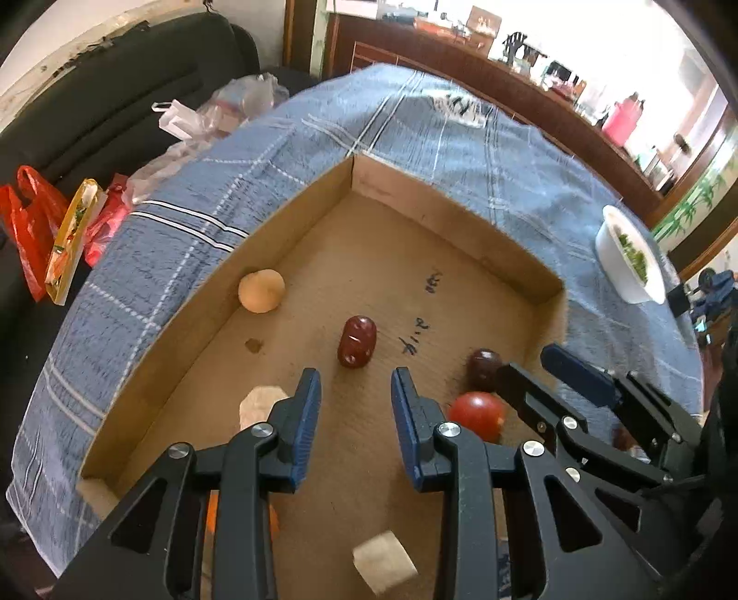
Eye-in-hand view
How far is the reddish-brown date seen at (356,340) to the cardboard box seen at (295,231)? Answer in a sentence.
Answer:
The Euclidean distance from the reddish-brown date seen at (356,340) to the cardboard box seen at (295,231) measures 0.09 metres.
What's the camera's distance to the spot at pixel (241,185)? Answer in a sentence.
Answer:
The camera sees the spot at pixel (241,185) at a depth of 0.20 metres.
Given the reddish-brown date seen at (356,340) and the cardboard box seen at (295,231), return the one farther from the camera. Answer in a sentence.
Answer:
Measured from the camera, the farther of the reddish-brown date seen at (356,340) and the cardboard box seen at (295,231) is the cardboard box.
Where along the depth axis is the pale round fruit seen at (261,291), counting from the camera? Answer in a sentence.
Answer:
Relative to the camera, the pale round fruit seen at (261,291) sits at a depth of 0.16 metres.
What's the distance to the spot at pixel (233,118) from the camera position? Answer in a sentence.
Answer:
The spot at pixel (233,118) lies at roughly 0.57 metres from the camera.
Depth order question: does the spot at pixel (346,114) come after the spot at pixel (237,101) going away from the camera?
Answer:
Nope.
Is the spot at pixel (570,397) nearer to the camera than the spot at pixel (254,139), or the other way round? Answer in a sentence.
Answer:
Depth-wise, of the spot at pixel (254,139) and the spot at pixel (570,397), the nearer is the spot at pixel (570,397).
